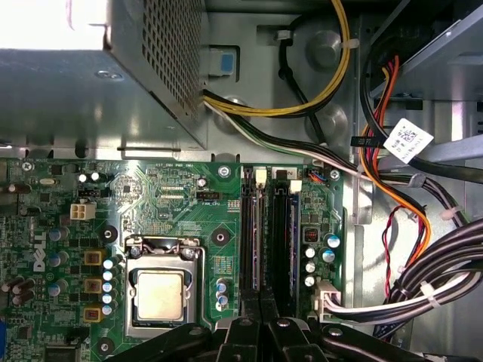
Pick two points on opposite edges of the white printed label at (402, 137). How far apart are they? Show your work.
Actual size ≈ 1.4 cm
Edges: (392, 129), (420, 151)
Apparent size = √((420 - 392)² + (151 - 129)²) = 36 px
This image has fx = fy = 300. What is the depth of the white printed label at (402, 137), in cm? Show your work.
Distance from the camera = focal length · actual size / apparent size = 300 · 1.4 / 36 = 11.7 cm
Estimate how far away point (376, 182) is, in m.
0.174
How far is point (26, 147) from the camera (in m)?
0.203
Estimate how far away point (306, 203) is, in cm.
19.5
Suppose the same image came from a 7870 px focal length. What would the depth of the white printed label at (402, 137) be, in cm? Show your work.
Distance from the camera = focal length · actual size / apparent size = 7870 · 1.4 / 36 = 306.1 cm
